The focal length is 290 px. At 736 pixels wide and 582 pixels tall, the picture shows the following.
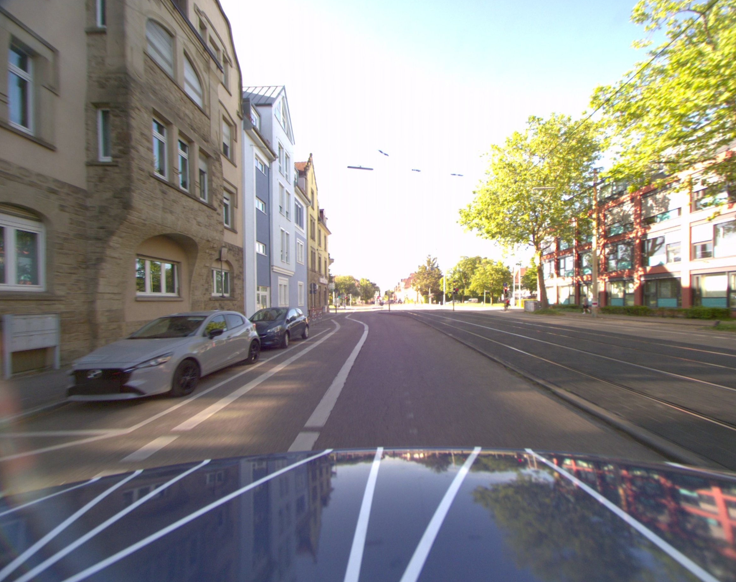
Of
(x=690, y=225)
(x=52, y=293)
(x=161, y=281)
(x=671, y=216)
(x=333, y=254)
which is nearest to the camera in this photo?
(x=52, y=293)

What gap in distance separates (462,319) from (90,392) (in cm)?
1845

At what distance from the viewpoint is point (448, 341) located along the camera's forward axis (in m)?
10.7

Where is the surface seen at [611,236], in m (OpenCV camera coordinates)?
(22.12, -4.89, 25.42)

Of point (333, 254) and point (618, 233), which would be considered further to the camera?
point (333, 254)

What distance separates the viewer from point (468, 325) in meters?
15.5

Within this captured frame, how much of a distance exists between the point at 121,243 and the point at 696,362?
14.6 metres

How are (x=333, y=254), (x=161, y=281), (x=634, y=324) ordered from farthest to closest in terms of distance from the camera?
(x=333, y=254)
(x=634, y=324)
(x=161, y=281)

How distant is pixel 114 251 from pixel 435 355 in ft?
30.9

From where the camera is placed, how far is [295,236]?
24.8m

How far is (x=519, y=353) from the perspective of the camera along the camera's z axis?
24.3 feet

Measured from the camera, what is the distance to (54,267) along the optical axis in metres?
7.34

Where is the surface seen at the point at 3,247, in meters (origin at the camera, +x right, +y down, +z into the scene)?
(-7.90, -0.91, 6.68)

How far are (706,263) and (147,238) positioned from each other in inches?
1168

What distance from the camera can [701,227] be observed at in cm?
1804

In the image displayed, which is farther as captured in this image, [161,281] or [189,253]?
[189,253]

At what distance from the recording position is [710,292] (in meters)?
17.9

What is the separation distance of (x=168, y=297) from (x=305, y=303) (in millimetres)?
17391

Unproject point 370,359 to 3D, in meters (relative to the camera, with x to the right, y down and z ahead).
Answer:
(0.07, 1.98, 8.25)

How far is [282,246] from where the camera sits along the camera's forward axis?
2205 cm

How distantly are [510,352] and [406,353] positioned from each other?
291 cm

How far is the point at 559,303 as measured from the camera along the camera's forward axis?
30.8m

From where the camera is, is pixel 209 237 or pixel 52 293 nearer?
pixel 52 293
